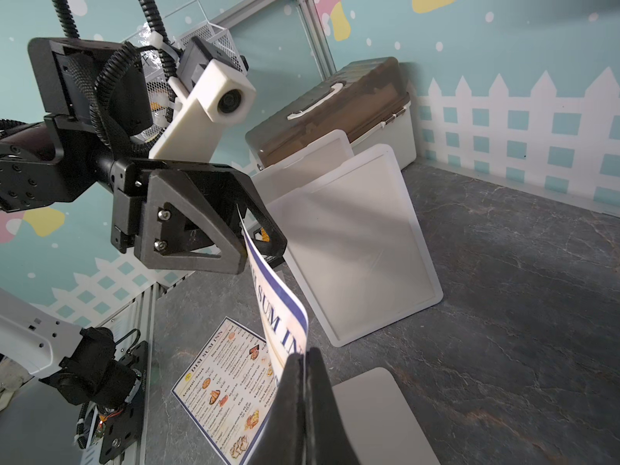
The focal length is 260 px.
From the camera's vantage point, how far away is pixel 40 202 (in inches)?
9.01

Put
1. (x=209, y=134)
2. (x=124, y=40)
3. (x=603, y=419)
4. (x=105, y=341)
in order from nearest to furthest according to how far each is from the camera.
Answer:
1. (x=209, y=134)
2. (x=603, y=419)
3. (x=105, y=341)
4. (x=124, y=40)

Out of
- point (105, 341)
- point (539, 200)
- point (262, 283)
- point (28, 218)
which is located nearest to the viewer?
point (262, 283)

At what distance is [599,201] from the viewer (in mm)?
395

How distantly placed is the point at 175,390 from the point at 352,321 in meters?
0.341

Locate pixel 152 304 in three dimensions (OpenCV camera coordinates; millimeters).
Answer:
(-418, 177, 681)

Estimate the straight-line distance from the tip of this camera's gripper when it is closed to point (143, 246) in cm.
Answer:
14.5

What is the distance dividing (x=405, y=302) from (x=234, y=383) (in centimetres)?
29.2

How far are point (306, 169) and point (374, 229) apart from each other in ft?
0.441

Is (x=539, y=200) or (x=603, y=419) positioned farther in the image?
(x=539, y=200)

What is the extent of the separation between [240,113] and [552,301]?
394 mm

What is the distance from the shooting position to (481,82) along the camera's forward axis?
435mm

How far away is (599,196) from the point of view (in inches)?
15.43

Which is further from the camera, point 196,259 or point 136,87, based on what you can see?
point 136,87

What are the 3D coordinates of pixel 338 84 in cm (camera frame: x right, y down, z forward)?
(5.9, -28.5, 53.0)

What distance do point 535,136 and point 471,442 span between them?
0.414 meters

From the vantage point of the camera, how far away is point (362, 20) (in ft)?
1.833

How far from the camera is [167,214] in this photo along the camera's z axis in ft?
0.567

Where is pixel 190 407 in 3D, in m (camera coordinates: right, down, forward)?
(-0.195, 0.264, 0.424)

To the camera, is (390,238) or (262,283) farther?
(390,238)

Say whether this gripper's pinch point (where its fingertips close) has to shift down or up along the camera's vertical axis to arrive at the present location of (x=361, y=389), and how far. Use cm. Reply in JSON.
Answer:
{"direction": "down", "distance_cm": 13.7}

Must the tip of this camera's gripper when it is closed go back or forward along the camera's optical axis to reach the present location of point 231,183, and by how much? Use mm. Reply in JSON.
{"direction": "forward", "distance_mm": 131}

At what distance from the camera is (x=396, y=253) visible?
33.8 centimetres

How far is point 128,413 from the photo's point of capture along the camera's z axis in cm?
45.4

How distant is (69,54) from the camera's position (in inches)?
6.89

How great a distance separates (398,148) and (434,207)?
154 millimetres

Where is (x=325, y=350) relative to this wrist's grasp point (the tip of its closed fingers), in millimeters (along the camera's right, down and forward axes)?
(26, 116, 299)
